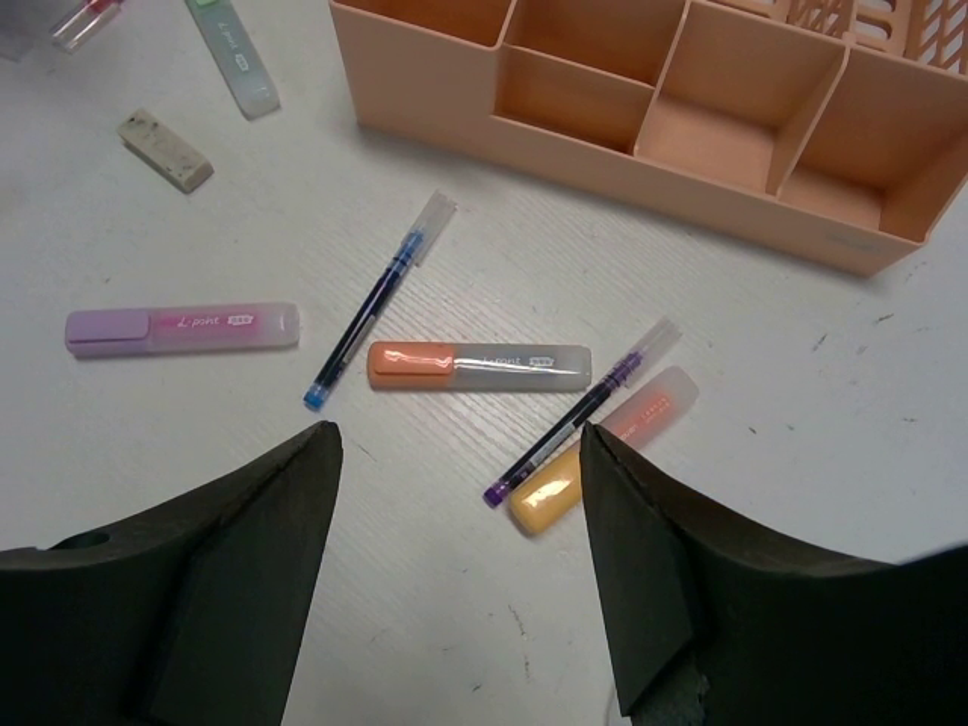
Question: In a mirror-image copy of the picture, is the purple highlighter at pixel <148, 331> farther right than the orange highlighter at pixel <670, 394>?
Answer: Yes

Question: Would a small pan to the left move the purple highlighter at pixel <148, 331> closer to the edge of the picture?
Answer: No

